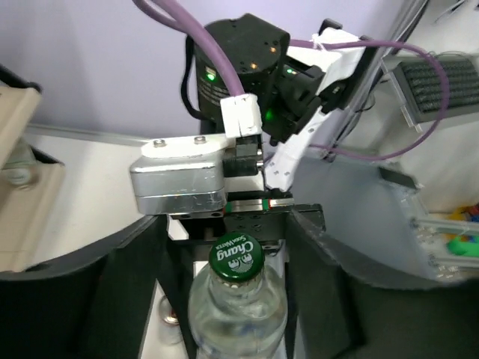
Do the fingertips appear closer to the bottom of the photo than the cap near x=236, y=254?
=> no
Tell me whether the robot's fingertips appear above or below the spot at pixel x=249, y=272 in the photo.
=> above
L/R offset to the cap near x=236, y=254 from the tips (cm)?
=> 0.5 cm to the right
